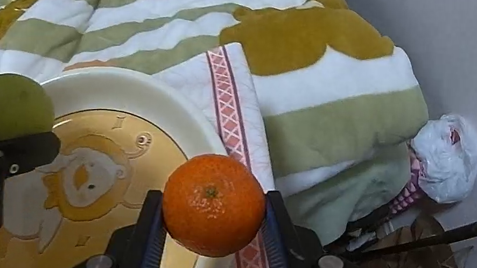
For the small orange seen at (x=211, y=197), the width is 3.4 centimeters.
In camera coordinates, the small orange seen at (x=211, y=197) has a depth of 10.3 centimeters.
